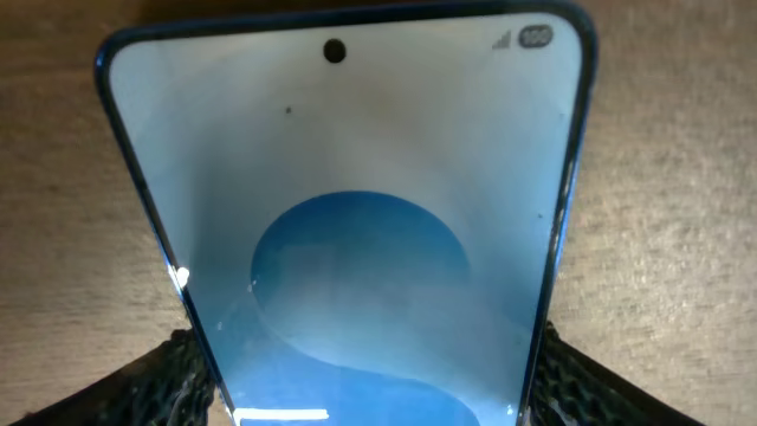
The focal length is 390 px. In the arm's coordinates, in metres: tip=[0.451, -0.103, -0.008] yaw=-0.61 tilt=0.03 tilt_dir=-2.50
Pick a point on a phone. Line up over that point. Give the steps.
Phone: at (350, 140)
Spot straight below the gripper: (375, 350)
Gap right in the image ≈ -0.004 m
Gap up in the image ≈ 0.056 m
Image right, in the arm's axes = (cos(yaw), sin(yaw)) = (cos(-0.61), sin(-0.61)) = (0.820, -0.573)
Image up, in the arm's axes = (-sin(yaw), cos(yaw)) = (0.573, 0.820)
Move = gap right × image right + gap up × image up = -0.004 × (0.820, -0.573) + 0.056 × (0.573, 0.820) = (0.029, 0.048) m
Target = tip + move = (0.451, -0.103) + (0.029, 0.048) = (0.480, -0.055) m
Length of the move = √(0.029² + 0.048²) = 0.056 m
Lined up before the move (within 0.02 m)? 0.056 ≥ 0.02, so no
